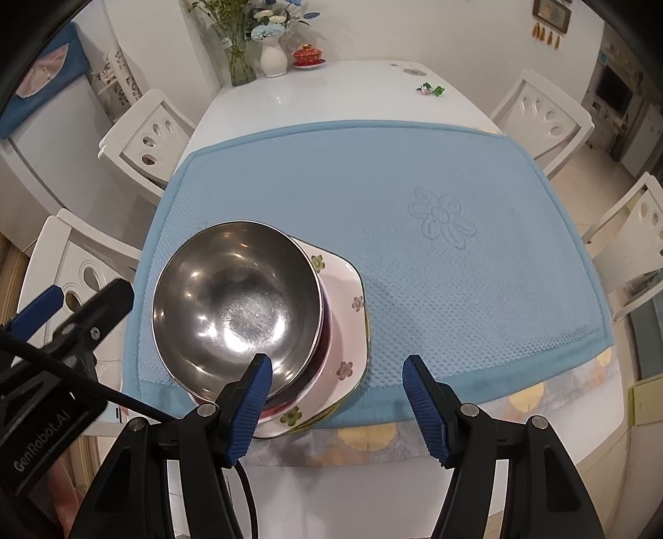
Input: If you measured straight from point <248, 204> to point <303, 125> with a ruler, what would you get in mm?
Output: 225 mm
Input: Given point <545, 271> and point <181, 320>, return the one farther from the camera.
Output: Point <545, 271>
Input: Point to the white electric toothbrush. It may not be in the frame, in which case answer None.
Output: None
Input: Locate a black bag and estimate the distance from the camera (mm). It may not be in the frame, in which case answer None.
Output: None
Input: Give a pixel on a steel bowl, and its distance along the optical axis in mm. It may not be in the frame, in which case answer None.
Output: <235, 303>, 167 mm
